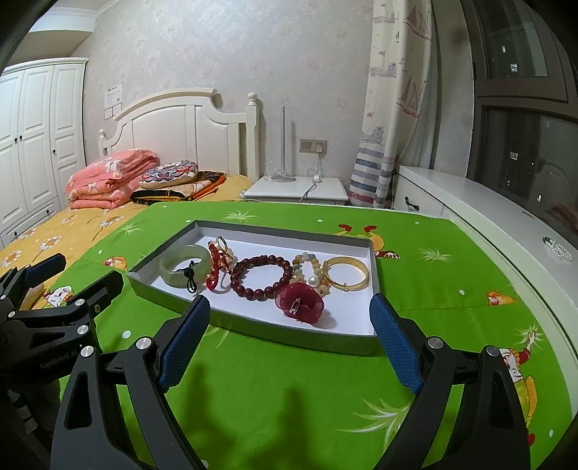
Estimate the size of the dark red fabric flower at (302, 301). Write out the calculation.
Actual size ≈ 4.9 cm
Edges: (276, 292), (323, 309)
Size in pixels = sqrt((323 - 276)^2 + (309 - 292)^2) = 50 px
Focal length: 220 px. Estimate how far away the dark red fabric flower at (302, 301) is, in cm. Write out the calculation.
Distance = focal length * actual size / size in pixels = 220 * 4.9 / 50 = 21.6 cm
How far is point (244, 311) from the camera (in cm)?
22.8
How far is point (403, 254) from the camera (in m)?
0.327
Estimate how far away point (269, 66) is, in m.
1.097
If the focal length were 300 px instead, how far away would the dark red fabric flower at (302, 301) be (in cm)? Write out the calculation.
Distance = focal length * actual size / size in pixels = 300 * 4.9 / 50 = 29.4 cm
